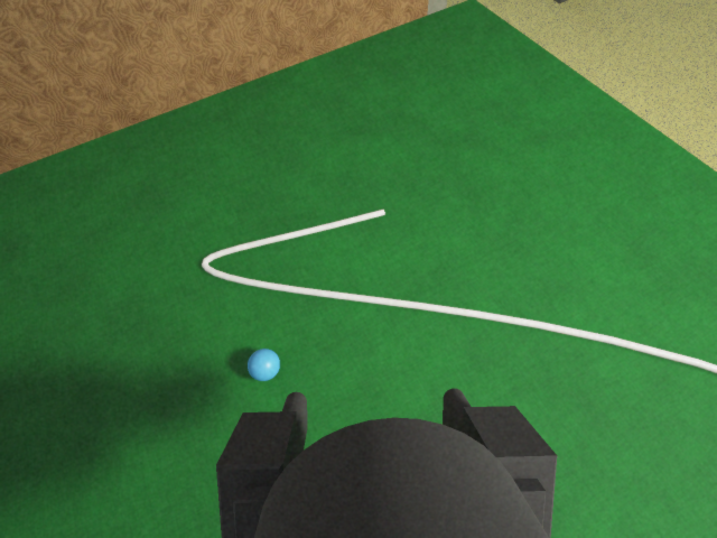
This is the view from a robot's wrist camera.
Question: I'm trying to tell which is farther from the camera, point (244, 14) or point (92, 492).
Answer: Point (244, 14).

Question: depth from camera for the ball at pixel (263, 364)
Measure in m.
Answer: 0.297 m.

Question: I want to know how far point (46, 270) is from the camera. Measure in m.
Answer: 0.384 m.

